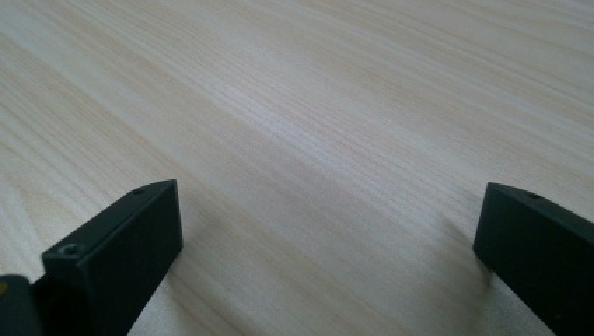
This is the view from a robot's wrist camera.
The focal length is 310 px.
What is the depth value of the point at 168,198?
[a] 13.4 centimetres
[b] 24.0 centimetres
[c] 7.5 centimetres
[c] 7.5 centimetres
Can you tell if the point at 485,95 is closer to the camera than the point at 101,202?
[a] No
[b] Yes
[a] No
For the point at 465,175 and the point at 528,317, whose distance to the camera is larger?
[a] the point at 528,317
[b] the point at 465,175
[b] the point at 465,175
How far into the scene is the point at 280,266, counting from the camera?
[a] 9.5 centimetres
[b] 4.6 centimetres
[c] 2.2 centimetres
[a] 9.5 centimetres
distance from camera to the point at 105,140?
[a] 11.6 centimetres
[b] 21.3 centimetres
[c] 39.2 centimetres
[a] 11.6 centimetres
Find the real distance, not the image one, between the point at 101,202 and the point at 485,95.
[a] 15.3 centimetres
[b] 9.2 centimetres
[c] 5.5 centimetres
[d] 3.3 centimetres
[a] 15.3 centimetres
